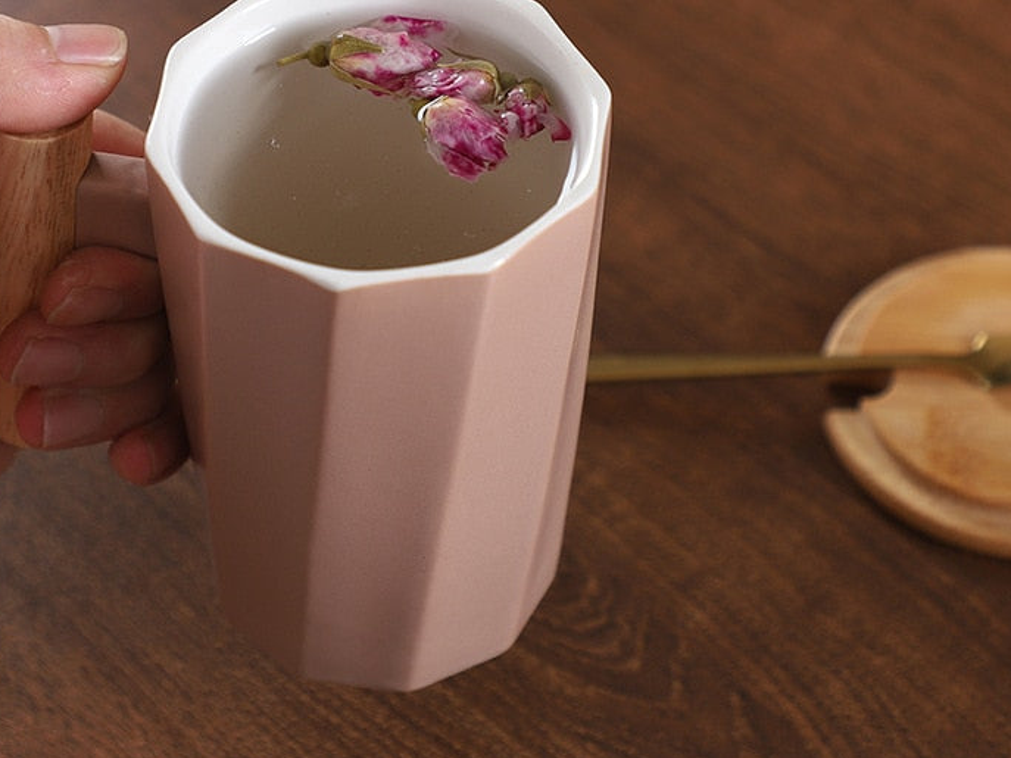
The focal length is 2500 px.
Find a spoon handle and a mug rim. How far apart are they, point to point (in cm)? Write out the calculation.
Spoon handle: pixel (763, 365), depth ≈ 61.1 cm
Mug rim: pixel (349, 9), depth ≈ 48.6 cm
Offset across the image ≈ 12.2 cm
Depth offset = 61.1 - 48.6 = 12.5 cm
Straight-line distance = √(offset across the image² + depth offset²) = √(12.2² + 12.5²) = 17.5 cm
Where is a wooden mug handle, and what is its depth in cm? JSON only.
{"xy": [22, 242], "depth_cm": 49.9}
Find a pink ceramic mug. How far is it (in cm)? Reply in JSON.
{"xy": [378, 368], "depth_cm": 44.9}
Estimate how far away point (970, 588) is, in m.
0.583
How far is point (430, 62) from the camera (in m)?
0.478
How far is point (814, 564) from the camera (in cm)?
58.4
